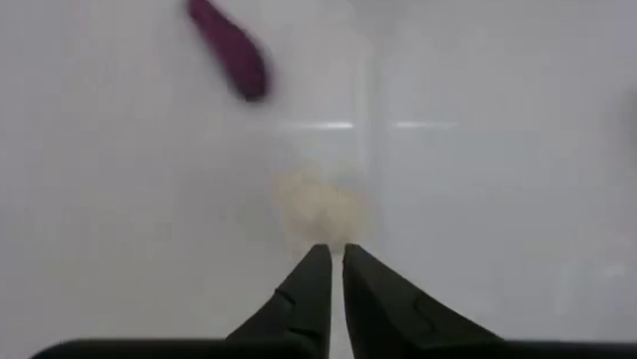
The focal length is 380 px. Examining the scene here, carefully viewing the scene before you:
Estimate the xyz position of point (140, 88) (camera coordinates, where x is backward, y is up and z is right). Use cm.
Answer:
(-18.9, 4.7, -9.2)

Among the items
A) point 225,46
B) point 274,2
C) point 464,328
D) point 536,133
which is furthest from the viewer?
point 536,133

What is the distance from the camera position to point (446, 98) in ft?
0.688

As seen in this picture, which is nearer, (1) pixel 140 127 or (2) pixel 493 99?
(1) pixel 140 127

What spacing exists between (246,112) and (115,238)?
0.316ft

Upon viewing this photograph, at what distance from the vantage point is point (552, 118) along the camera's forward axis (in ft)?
0.717

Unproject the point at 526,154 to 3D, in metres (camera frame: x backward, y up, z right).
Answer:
(-0.218, 0.014, 0.119)

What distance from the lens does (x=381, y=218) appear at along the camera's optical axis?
210 millimetres

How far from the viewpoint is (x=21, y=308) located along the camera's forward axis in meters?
0.188

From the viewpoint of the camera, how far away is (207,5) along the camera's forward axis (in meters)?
0.172

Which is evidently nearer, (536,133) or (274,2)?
(274,2)

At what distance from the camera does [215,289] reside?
201 millimetres

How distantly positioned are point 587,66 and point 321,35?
0.153 metres

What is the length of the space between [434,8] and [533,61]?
6.4cm

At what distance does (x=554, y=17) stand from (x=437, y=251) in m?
0.145

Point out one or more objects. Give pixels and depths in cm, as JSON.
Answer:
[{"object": "bulb", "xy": [319, 204], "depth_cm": 20.5}]

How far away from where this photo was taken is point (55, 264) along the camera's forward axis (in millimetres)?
189

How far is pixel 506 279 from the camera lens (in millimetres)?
222
